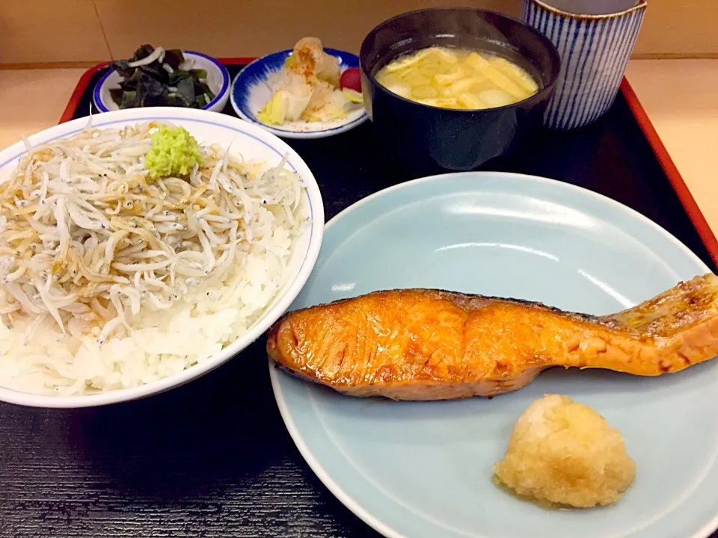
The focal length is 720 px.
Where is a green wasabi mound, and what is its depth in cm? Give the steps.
Position in the image: (172, 152)
Opposite edges: (145, 167), (194, 139)
Size in the image = √((194 − 145)² + (167 − 139)²) = 56 px
Actual size ≈ 2.7 cm
Distance = focal length × actual size ÷ size in the image = 720 × 2.7 ÷ 56 = 34.7 cm
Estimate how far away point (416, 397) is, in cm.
33.3
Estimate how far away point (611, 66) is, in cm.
43.8
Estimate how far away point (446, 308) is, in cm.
34.3
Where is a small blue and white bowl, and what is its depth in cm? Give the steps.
Position in the image: (261, 93)
Opposite edges: (232, 86), (366, 114)
Size in the image = √((366 − 232)² + (114 − 86)²) = 137 px
Actual size ≈ 9.2 cm
Distance = focal length × actual size ÷ size in the image = 720 × 9.2 ÷ 137 = 48.4 cm
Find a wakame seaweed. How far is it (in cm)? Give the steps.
Position in the image: (159, 81)
Opposite edges: (109, 66), (209, 87)
Size in the image = √((209 − 109)² + (87 − 66)²) = 102 px
Actual size ≈ 6.8 cm
Distance = focal length × actual size ÷ size in the image = 720 × 6.8 ÷ 102 = 48.0 cm
